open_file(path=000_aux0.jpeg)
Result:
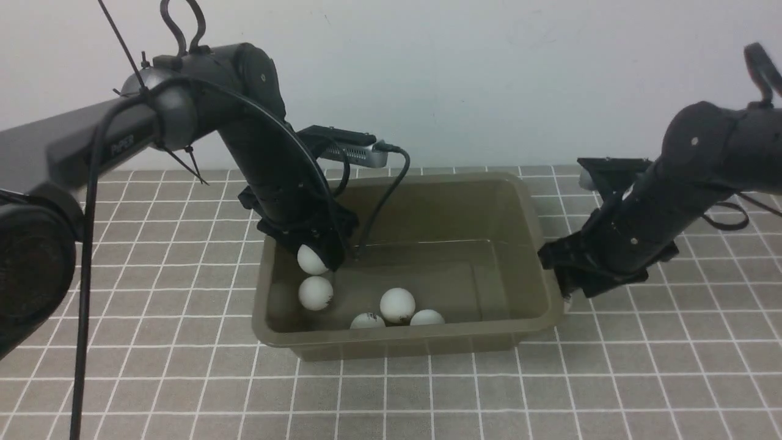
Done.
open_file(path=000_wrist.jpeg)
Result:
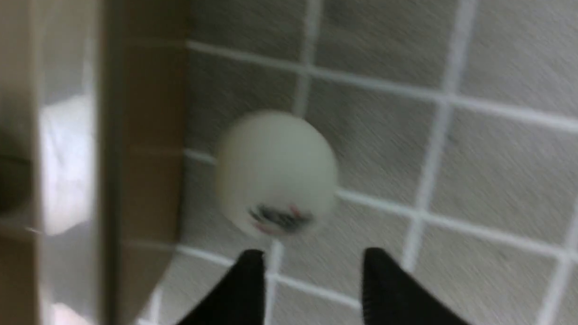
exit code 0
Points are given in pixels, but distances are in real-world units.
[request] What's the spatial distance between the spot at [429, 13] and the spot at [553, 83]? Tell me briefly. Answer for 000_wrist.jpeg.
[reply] Looks like 5 centimeters.
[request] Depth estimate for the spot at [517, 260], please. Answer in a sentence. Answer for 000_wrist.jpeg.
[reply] It's roughly 15 centimeters from the lens.
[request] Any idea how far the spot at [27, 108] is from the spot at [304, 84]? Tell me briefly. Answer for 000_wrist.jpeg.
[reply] approx 12 centimeters
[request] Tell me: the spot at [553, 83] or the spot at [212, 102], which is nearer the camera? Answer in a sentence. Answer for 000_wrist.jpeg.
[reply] That would be the spot at [553, 83].
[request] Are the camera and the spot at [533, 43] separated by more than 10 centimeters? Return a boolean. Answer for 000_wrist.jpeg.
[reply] True
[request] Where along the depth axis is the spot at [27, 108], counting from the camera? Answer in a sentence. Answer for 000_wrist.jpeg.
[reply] I'd estimate 19 centimeters.
